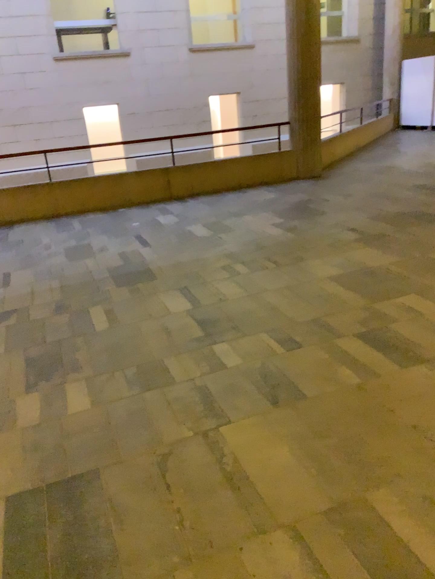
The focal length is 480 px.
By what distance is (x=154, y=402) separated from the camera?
2428 millimetres

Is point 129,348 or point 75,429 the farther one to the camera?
point 129,348

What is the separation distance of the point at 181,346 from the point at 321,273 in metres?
1.54

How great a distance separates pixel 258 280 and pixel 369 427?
1.96 meters

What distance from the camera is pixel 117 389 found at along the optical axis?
258cm

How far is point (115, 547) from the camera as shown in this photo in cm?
165

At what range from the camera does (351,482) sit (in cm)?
182

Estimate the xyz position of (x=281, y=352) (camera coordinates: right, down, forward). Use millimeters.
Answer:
(374, 405, 2791)

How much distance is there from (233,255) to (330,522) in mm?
3150

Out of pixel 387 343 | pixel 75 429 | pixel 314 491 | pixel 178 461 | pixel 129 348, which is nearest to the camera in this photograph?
pixel 314 491

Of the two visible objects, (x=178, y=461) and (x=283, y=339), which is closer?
(x=178, y=461)

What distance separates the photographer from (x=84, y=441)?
2188 mm

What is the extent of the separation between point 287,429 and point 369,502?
49cm

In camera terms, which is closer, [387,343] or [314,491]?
[314,491]

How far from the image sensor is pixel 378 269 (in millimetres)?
3957

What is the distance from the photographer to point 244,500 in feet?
5.87

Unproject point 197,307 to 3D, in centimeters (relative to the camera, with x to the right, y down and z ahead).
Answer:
(-14, 18, 351)

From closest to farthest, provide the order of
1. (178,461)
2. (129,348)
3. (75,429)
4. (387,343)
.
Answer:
(178,461), (75,429), (387,343), (129,348)

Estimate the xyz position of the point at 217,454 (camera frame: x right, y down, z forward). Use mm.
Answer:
(4, 724, 2025)

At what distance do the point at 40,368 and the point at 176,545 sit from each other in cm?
157

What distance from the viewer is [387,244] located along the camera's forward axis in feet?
14.9

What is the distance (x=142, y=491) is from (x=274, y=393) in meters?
0.84

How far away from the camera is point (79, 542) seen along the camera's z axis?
167 cm
